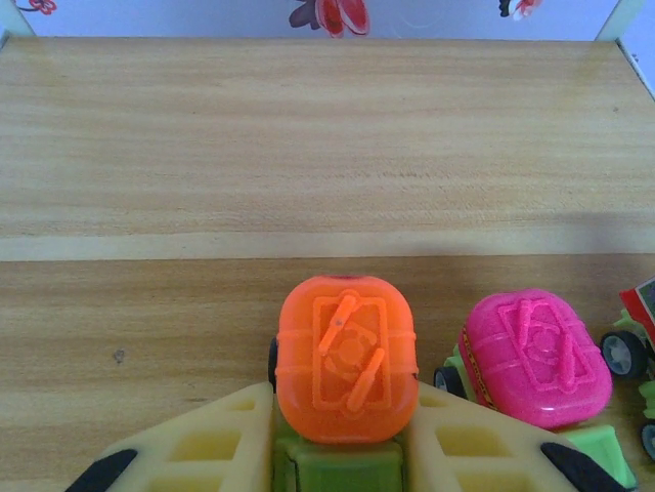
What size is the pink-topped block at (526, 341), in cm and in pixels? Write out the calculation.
Actual span ~ 2.9 cm
Edge pixels: (507, 293), (560, 427)
Span in pixels = sqrt((560 - 507)**2 + (427 - 293)**2) = 144 px
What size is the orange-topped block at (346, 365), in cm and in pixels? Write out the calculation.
Actual span ~ 2.9 cm
Edge pixels: (344, 277), (348, 442)
Span in pixels = sqrt((348 - 344)**2 + (442 - 277)**2) = 165 px
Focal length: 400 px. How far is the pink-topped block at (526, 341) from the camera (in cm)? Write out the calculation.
Distance = focal length * actual span / span in pixels = 400 * 2.9 / 144 = 8.1 cm
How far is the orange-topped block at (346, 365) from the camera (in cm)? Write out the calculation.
Distance = focal length * actual span / span in pixels = 400 * 2.9 / 165 = 7.0 cm
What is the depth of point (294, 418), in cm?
6.8
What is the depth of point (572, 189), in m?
0.15
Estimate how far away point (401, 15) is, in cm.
35.4
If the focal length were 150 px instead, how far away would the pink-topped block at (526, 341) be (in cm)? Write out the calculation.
Distance = focal length * actual span / span in pixels = 150 * 2.9 / 144 = 3.0 cm
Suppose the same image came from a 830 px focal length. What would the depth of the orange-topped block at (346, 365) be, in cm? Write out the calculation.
Distance = focal length * actual span / span in pixels = 830 * 2.9 / 165 = 14.6 cm
